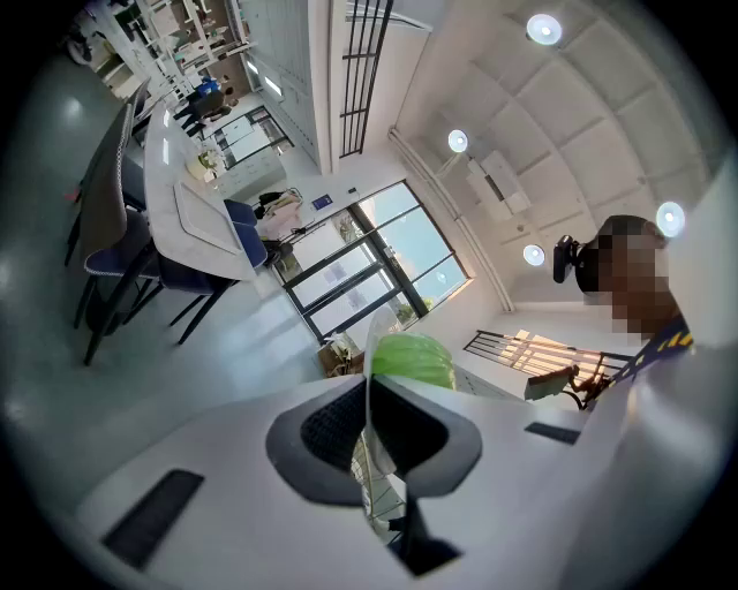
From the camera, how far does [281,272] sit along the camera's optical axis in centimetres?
395.4

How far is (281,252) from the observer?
11.977 ft

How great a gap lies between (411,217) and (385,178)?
51.58 inches

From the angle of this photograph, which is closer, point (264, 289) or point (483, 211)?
point (264, 289)

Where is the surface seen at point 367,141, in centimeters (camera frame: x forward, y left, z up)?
(387.7, -0.3, 411.1)

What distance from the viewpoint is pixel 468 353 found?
13.741ft

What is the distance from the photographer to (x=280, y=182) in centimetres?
375.6

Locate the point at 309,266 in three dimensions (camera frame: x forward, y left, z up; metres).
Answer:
(4.093, 1.394, 0.615)

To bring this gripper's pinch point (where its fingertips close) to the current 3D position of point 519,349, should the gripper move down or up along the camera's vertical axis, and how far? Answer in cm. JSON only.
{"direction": "down", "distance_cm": 128.6}

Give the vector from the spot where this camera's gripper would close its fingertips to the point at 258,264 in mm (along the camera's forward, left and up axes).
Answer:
(848, 666, 222)

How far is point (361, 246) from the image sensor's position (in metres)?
4.391

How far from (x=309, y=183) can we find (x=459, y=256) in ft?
15.078

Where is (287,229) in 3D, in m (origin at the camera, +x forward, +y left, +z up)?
(3.581, 1.770, 1.390)

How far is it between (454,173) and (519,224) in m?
2.186

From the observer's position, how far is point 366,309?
14.451ft

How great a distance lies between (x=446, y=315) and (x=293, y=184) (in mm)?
5252

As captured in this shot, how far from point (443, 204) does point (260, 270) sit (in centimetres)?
483.2

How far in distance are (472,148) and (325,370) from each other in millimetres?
6052

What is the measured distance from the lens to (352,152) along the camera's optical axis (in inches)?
159.37

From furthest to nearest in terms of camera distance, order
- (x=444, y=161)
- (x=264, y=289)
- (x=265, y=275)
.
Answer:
1. (x=444, y=161)
2. (x=265, y=275)
3. (x=264, y=289)

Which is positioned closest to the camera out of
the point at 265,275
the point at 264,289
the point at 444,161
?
the point at 264,289

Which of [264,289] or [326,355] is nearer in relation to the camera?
[264,289]

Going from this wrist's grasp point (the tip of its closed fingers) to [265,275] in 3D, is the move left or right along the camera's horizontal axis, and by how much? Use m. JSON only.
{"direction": "left", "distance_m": 2.127}

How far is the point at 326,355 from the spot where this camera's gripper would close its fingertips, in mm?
3755

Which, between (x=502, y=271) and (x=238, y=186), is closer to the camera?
(x=238, y=186)

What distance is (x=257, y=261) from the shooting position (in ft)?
3.142

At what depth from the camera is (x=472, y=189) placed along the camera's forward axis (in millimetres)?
3959
